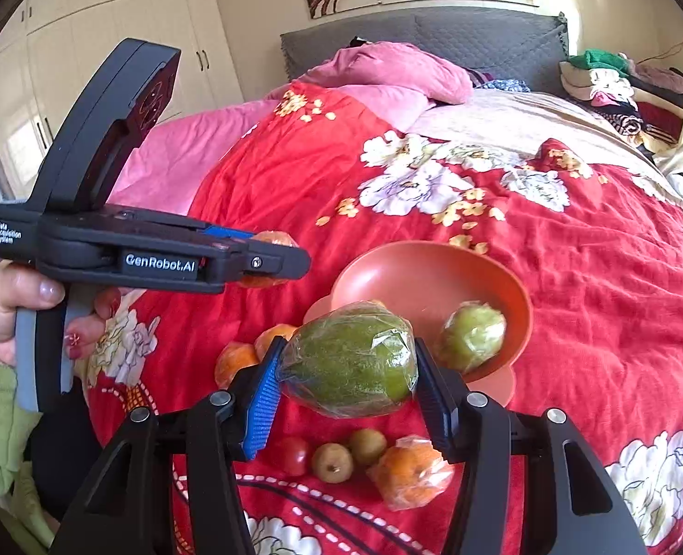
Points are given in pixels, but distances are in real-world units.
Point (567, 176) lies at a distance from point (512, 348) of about 31.7 cm.
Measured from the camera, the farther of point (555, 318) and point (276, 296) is point (276, 296).
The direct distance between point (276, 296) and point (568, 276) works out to 27.6 cm.
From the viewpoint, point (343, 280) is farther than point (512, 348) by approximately 8.1 cm.
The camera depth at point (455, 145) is 47.7 cm.
